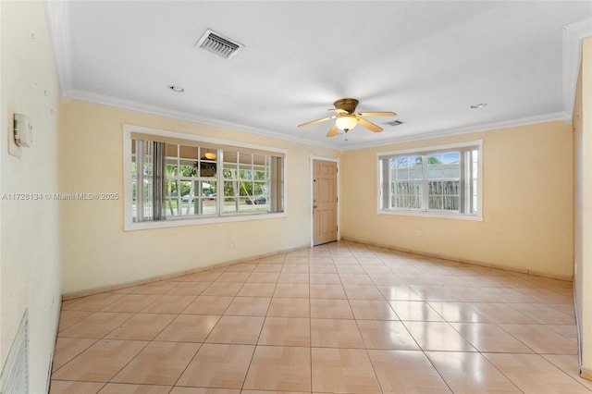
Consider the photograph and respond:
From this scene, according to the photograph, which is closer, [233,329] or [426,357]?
[426,357]

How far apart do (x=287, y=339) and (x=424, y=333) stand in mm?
1208

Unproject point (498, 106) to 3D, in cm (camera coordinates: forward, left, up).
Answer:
(333, -266, 118)

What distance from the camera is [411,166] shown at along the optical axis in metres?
5.24

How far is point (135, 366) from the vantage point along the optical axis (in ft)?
5.95

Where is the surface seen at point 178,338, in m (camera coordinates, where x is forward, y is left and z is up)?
(2.14, 1.00, -1.20)

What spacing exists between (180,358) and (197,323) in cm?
50

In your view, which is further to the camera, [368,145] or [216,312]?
[368,145]

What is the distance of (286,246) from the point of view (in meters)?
5.12

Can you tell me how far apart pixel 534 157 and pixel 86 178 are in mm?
6078

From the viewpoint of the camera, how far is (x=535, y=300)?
2910 mm

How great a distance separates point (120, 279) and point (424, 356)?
345 cm

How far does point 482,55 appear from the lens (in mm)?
2100

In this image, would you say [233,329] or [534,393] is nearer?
[534,393]

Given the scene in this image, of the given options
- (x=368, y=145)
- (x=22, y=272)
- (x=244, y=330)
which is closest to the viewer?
(x=22, y=272)

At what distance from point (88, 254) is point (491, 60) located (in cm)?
461

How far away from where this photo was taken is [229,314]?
8.40 ft

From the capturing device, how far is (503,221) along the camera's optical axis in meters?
4.06

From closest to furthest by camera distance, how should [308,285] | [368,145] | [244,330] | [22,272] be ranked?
[22,272] → [244,330] → [308,285] → [368,145]

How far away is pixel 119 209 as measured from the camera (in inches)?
126

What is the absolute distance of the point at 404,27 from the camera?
1762mm

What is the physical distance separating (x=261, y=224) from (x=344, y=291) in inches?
82.8

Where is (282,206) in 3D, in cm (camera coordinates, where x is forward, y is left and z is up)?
(507, 27, -19)
